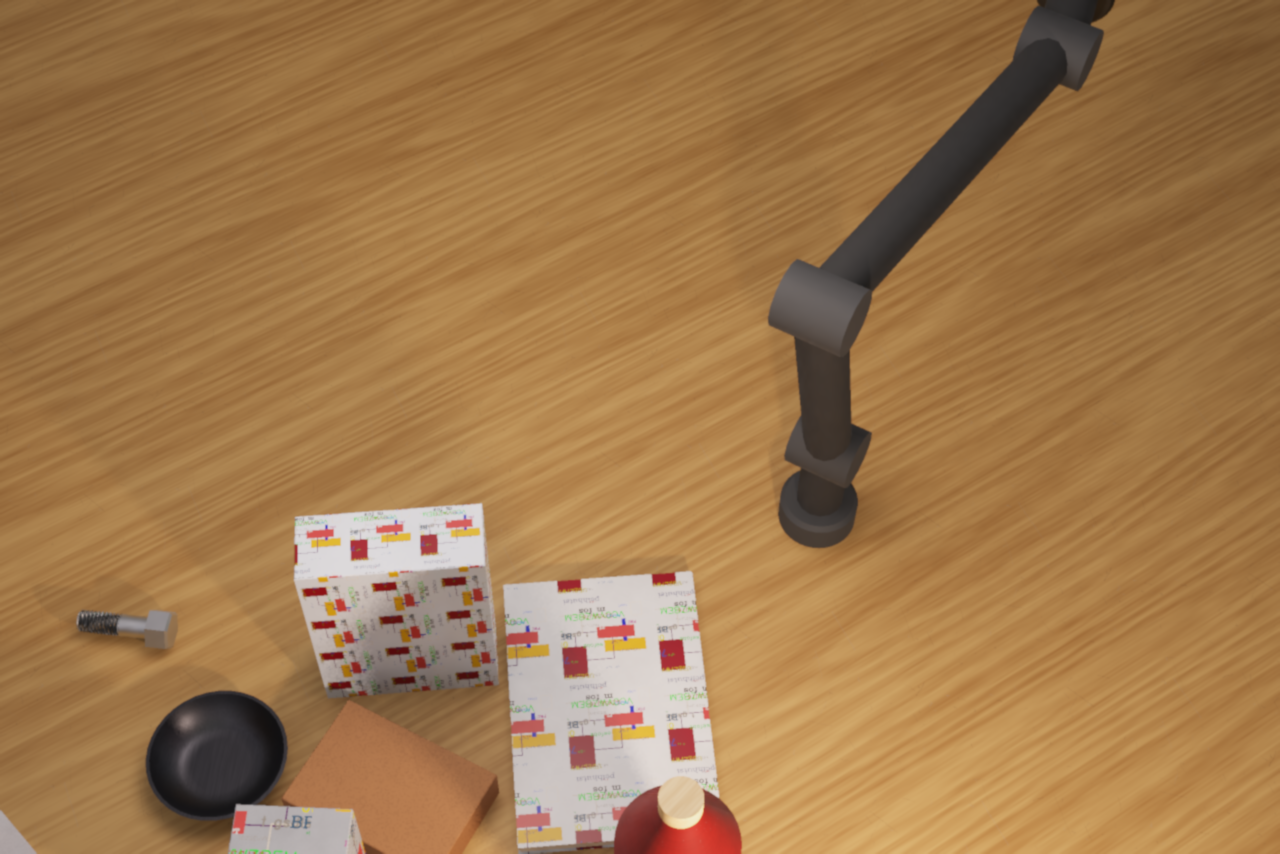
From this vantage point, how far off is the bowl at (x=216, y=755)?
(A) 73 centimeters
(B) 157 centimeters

B

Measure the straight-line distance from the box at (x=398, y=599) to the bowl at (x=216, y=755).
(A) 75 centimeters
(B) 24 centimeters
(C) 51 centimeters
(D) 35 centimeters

B

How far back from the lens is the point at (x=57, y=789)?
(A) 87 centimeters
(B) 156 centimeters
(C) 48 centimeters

B

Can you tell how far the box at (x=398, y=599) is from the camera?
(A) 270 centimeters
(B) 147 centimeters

B

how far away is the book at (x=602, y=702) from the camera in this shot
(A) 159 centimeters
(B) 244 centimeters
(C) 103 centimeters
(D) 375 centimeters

A

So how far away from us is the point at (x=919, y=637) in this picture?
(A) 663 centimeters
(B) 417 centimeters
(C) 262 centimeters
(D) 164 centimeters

D

